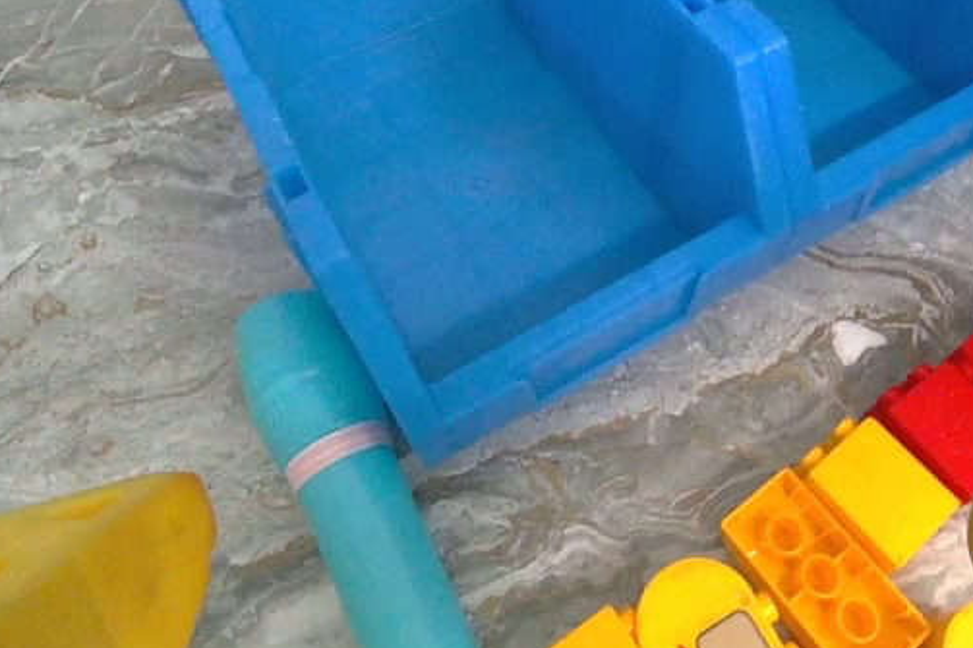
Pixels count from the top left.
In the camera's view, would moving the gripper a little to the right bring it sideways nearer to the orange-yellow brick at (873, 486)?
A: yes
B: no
A
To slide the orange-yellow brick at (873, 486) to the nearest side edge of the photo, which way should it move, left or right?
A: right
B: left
A
